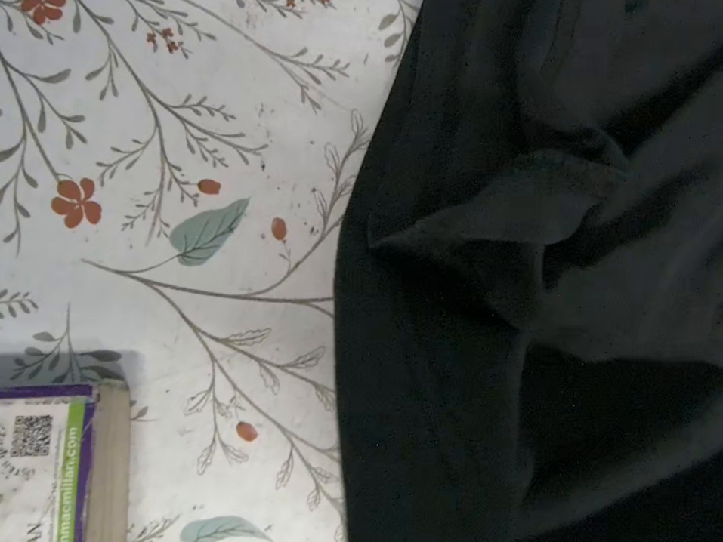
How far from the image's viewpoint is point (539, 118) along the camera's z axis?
183mm

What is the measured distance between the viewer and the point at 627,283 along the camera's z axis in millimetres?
173

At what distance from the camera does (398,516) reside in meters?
0.154

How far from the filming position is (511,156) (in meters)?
0.187

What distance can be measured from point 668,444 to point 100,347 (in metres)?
0.209

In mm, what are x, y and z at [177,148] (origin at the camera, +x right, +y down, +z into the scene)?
(-70, -45, 205)

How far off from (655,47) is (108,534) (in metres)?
0.260

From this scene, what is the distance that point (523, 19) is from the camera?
7.59 inches

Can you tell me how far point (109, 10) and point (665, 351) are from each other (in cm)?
24.8

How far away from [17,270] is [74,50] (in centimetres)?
8.2

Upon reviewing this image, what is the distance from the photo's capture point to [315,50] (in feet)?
0.674

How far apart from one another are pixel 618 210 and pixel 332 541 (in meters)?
0.155

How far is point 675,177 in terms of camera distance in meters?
0.180

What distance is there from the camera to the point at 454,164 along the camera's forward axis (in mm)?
189

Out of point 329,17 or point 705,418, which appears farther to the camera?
point 329,17

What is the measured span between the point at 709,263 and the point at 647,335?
0.035 meters

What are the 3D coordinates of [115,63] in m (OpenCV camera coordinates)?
(-0.095, -0.076, 0.209)

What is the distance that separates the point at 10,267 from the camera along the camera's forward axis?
20.5cm

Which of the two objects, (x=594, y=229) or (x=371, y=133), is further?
(x=371, y=133)

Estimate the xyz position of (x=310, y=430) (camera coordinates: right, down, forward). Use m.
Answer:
(-0.018, 0.055, 0.194)
